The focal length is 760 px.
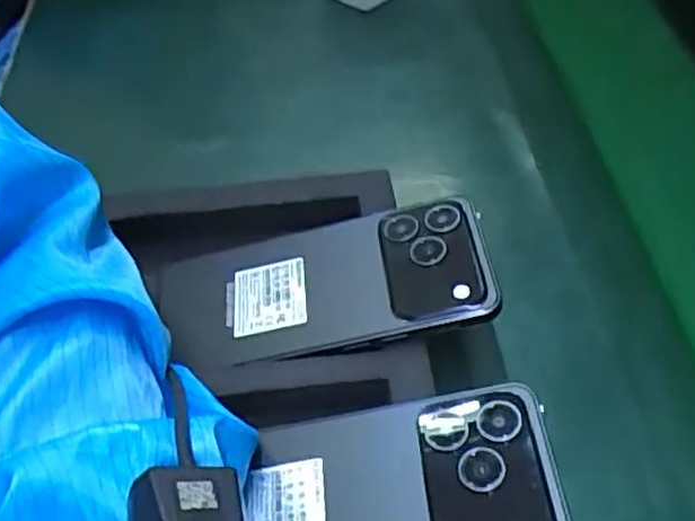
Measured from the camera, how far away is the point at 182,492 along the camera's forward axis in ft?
0.710

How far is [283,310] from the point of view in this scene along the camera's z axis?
1.153ft

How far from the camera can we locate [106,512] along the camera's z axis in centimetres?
23.0

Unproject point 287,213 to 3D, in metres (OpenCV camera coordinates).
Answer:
(-0.032, -0.025, 0.405)

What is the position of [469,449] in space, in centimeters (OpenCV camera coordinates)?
(4.6, 7.0, 28.3)

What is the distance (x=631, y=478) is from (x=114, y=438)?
210 millimetres

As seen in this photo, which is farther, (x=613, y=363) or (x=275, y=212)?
(x=275, y=212)

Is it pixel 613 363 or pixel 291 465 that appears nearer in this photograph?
pixel 291 465

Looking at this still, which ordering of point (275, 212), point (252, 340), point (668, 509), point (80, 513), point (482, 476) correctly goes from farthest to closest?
point (275, 212)
point (252, 340)
point (668, 509)
point (482, 476)
point (80, 513)

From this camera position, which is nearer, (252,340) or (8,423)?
(8,423)

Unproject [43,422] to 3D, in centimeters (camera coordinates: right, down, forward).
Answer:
(-9.9, 5.3, 24.7)

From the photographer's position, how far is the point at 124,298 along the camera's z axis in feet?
0.912

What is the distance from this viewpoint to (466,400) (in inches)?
11.73

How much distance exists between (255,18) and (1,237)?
44.9 cm

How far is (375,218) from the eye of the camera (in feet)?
1.228

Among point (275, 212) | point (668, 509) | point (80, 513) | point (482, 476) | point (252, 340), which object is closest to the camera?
point (80, 513)

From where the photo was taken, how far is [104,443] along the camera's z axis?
9.52 inches

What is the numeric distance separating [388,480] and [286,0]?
18.15 inches

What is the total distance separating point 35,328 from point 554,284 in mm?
249

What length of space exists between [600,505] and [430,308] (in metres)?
0.106

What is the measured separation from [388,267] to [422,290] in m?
0.022

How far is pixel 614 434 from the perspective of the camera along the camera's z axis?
333mm

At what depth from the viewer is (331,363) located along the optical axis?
13.18 inches
